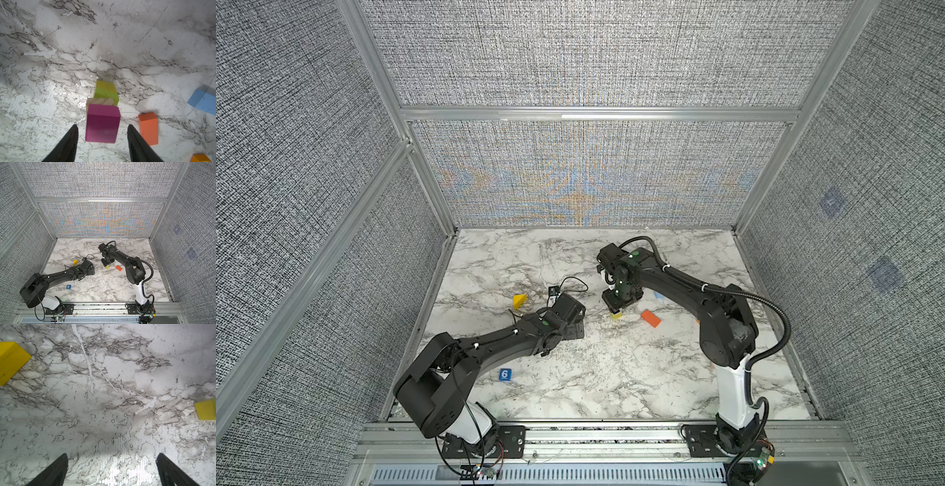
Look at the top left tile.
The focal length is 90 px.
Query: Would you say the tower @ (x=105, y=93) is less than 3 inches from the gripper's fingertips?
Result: yes
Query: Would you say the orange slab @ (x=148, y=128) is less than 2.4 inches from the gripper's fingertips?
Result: no
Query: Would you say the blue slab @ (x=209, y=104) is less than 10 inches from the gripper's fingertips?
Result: yes
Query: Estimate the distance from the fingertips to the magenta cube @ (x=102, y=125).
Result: 18 millimetres
